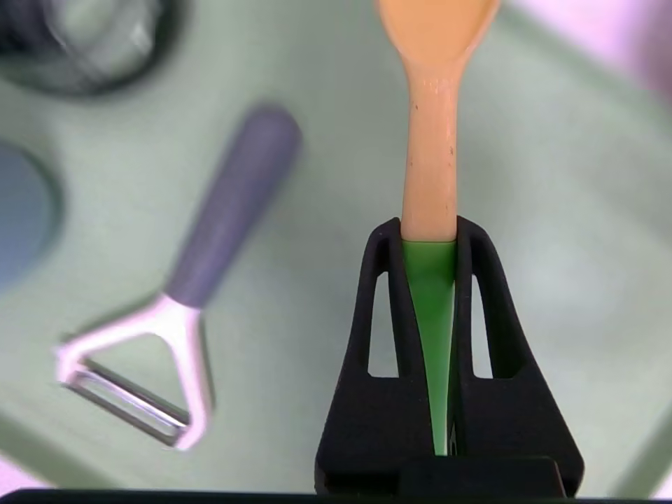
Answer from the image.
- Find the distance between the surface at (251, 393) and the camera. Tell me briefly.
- 20.5 cm from the camera.
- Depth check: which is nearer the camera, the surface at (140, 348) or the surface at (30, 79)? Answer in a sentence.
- That would be the surface at (30, 79).
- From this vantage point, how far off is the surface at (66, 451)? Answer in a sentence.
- That's 20.9 cm.
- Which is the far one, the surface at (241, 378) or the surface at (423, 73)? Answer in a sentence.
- It would be the surface at (241, 378).
